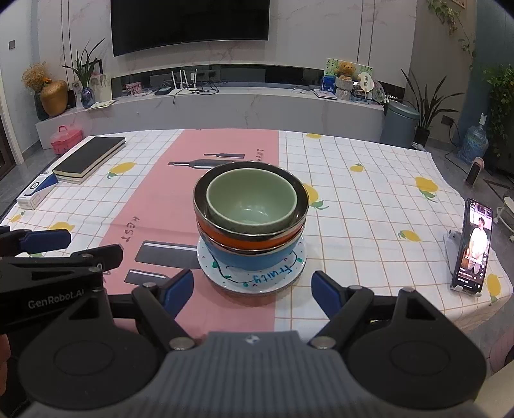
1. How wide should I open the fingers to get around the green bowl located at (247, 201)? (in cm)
8.8 cm
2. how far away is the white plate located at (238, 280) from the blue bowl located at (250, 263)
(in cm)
3.6 cm
